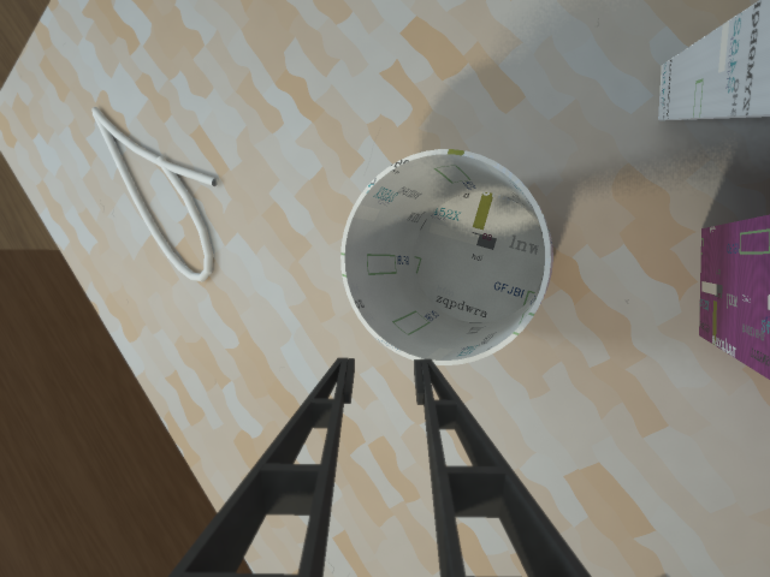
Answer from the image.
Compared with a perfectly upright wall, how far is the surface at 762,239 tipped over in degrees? 0
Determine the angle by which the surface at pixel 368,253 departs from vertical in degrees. 1
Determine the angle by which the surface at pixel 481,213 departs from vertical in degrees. 90
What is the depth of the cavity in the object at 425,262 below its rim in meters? 0.076
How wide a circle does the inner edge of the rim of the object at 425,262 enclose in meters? 0.075
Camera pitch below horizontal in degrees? 67
